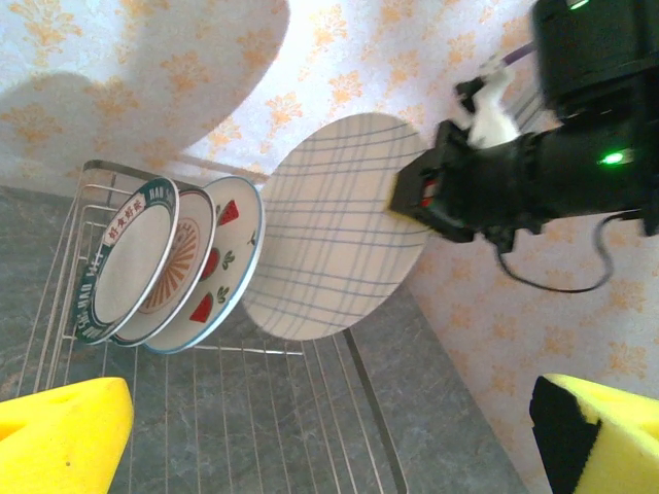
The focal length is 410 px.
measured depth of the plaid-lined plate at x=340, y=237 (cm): 38
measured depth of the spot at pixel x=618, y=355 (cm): 59
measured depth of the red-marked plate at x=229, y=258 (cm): 41
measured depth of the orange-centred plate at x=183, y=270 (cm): 38
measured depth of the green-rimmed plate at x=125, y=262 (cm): 43
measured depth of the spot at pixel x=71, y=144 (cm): 51
